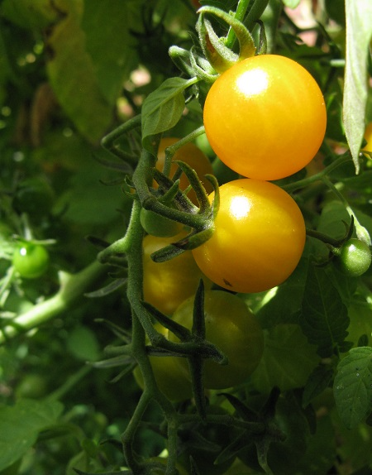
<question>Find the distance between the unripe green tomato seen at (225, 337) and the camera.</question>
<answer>18.9 cm</answer>
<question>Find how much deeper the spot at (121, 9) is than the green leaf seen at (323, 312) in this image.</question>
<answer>8.4 cm</answer>
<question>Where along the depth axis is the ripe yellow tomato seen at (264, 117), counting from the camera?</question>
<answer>16.3 cm</answer>
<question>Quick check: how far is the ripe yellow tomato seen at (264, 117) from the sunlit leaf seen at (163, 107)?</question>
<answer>2.4 cm</answer>
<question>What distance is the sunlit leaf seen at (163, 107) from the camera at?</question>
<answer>17.6 cm</answer>
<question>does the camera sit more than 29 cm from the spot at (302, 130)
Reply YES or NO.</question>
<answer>NO</answer>
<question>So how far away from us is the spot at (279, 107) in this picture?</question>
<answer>16.2 cm</answer>
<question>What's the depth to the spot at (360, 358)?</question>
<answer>18.0 cm</answer>
